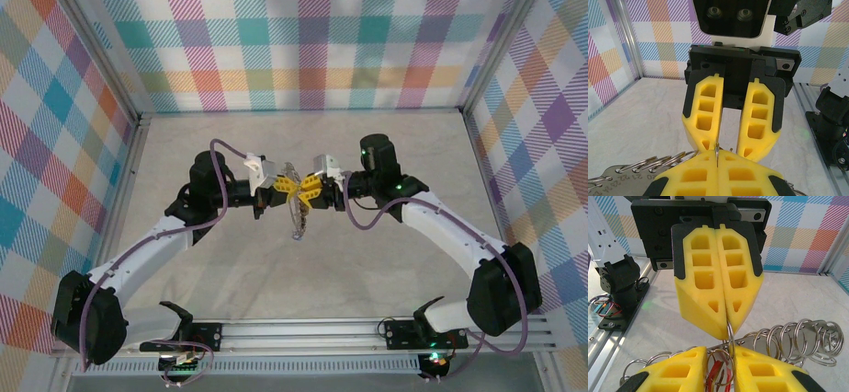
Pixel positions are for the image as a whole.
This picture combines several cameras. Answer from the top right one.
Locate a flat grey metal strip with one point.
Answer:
[624,173]

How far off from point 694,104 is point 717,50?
1.95 inches

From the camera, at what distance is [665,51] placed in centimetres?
75.5

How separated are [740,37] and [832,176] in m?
0.419

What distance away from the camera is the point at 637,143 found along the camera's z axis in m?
0.455

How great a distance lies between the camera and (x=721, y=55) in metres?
0.126

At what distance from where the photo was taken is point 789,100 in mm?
611

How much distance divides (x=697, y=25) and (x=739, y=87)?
1.974 feet

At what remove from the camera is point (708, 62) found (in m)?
0.132

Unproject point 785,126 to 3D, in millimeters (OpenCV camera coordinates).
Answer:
(217, 86, 499)

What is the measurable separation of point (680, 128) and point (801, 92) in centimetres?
49.7

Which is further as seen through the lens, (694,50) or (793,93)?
(793,93)

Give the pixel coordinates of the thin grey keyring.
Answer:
(716,151)

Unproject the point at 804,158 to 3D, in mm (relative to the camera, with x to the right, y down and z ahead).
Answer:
(223, 152, 403)

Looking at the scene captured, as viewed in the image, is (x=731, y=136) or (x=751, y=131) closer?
(x=751, y=131)

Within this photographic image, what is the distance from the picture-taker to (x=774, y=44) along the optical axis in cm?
65.0

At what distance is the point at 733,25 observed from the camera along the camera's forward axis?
0.329 ft

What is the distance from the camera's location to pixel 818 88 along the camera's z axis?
0.674 m

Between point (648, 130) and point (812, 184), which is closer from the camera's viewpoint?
point (812, 184)
